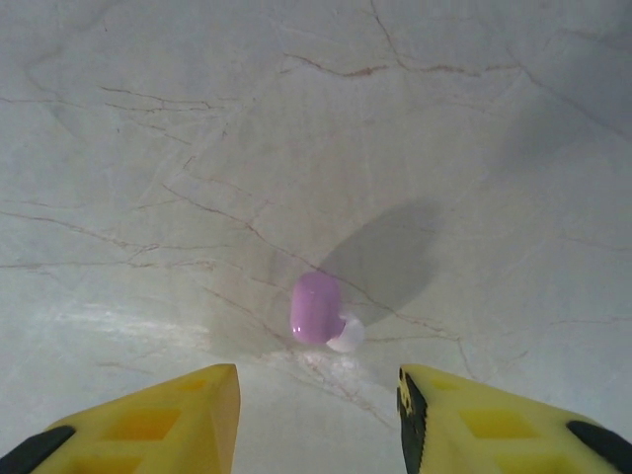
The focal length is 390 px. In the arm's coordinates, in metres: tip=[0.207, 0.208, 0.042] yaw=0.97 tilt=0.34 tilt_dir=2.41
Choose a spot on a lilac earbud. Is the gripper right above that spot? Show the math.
Lilac earbud: at (318, 308)
Where the gripper would land: (313, 348)
Gap right in the picture ≈ 0.002 m
Gap up in the picture ≈ 0.012 m
Picture right, in the arm's axes = (cos(yaw), sin(yaw)) = (cos(0.97), sin(0.97)) = (0.565, 0.825)
Picture up, in the arm's axes = (-sin(yaw), cos(yaw)) = (-0.825, 0.565)
Move = gap right × picture right + gap up × picture up = 0.002 × (0.565, 0.825) + 0.012 × (-0.825, 0.565) = (-0.009, 0.008) m
Goal = tip + move = (0.207, 0.208) + (-0.009, 0.008) = (0.198, 0.216) m
Distance to move = √((-0.009)² + 0.008²) = 0.012 m
Lined up (within 0.02 m)? 0.012 < 0.02, so yes
